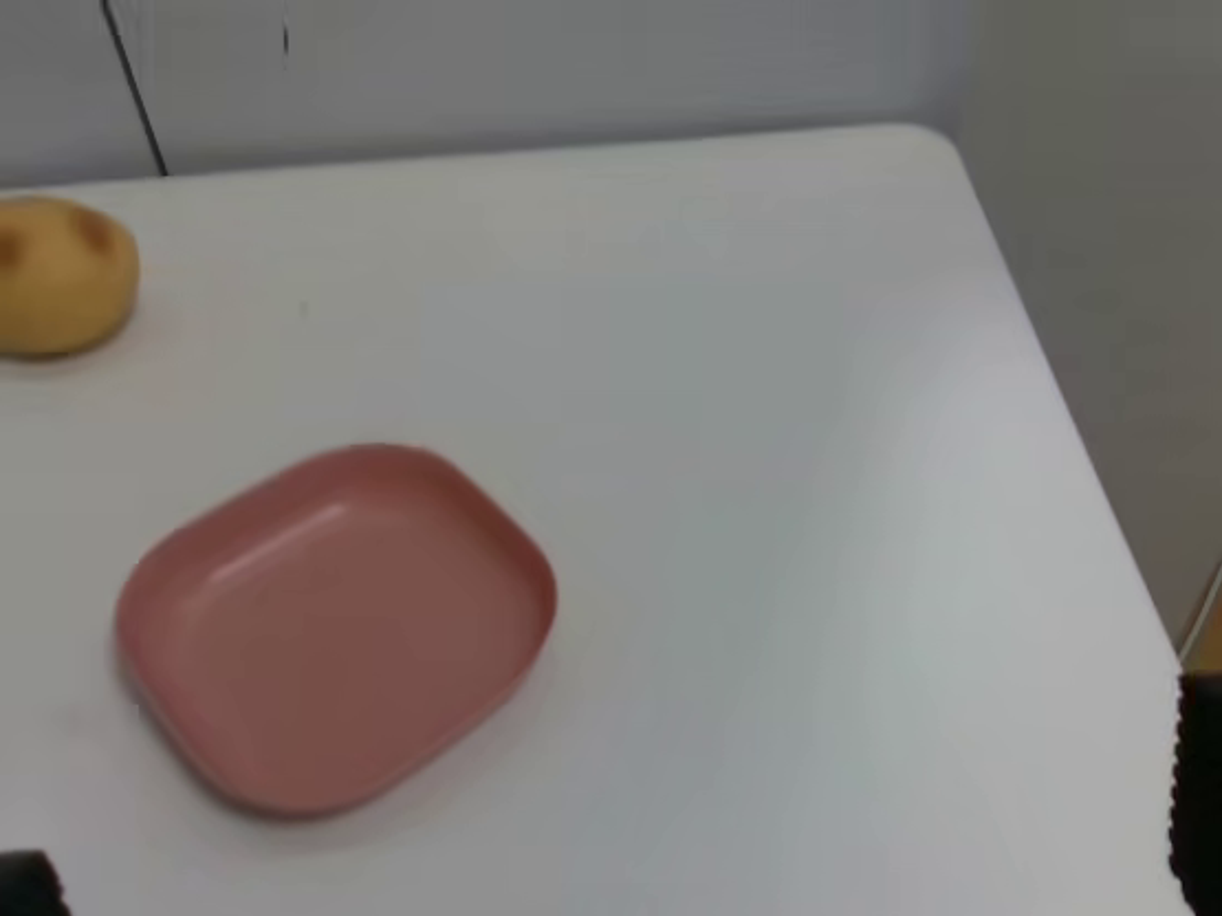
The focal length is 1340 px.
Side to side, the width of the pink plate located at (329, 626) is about 0.138 m.
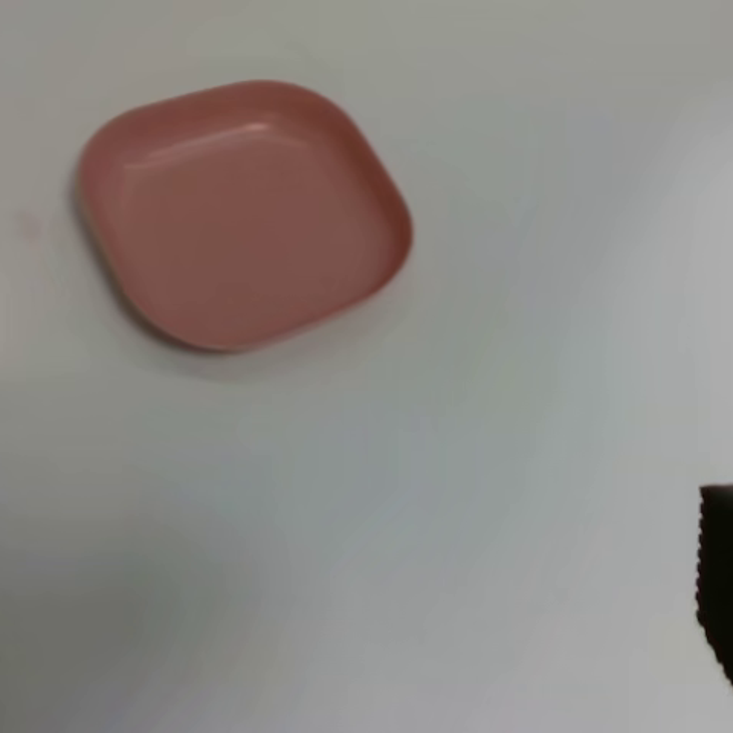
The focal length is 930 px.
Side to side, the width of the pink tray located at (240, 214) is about 0.141 m.
